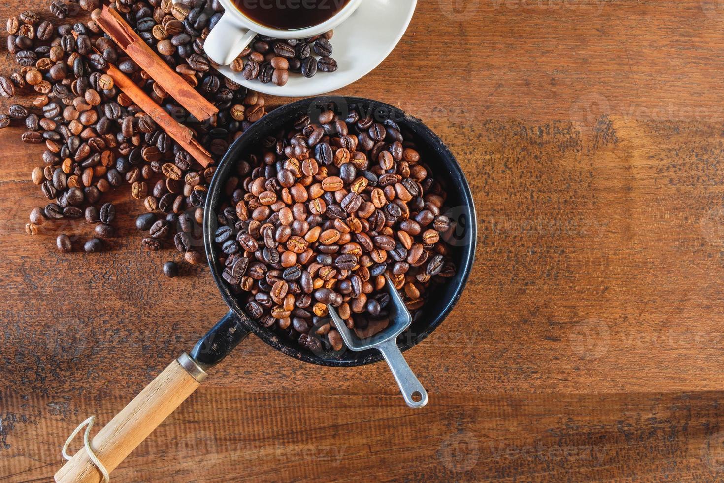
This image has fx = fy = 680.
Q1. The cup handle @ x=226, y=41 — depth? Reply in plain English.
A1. Estimated at 39.4 cm.

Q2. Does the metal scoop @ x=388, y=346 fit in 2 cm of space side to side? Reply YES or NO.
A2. NO

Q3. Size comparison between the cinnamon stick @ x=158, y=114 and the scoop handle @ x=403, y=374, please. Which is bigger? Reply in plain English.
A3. Larger one: the cinnamon stick.

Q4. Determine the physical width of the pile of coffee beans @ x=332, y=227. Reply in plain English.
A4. About 13.7 cm across.

